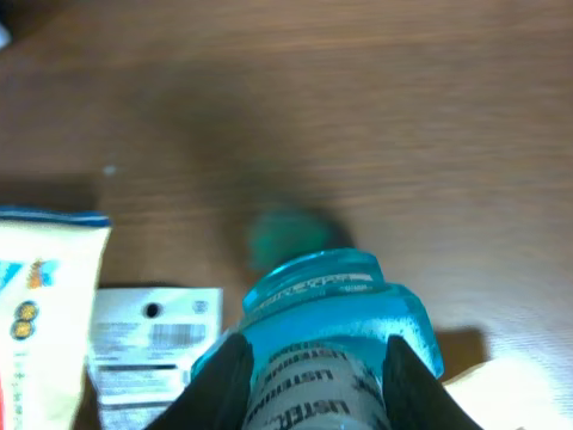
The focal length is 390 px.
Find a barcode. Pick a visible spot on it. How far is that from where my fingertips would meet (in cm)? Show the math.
Where the fingertips would meet: pixel (314, 356), depth: about 9.5 cm
Barcode: pixel (168, 335), depth: about 23.0 cm
Forward = object depth - fingertip depth = 23.0 - 9.5 = 13.5 cm
Right of the fingertips: about -8.7 cm
Down from the fingertips: about 3.7 cm
Total distance = sqrt(forward^2 + right^2 + down^2) = sqrt(13.5^2 + (-8.7)^2 + 3.7^2) = 16.5 cm
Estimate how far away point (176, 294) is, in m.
0.24
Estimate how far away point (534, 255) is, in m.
0.24
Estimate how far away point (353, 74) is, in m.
0.23
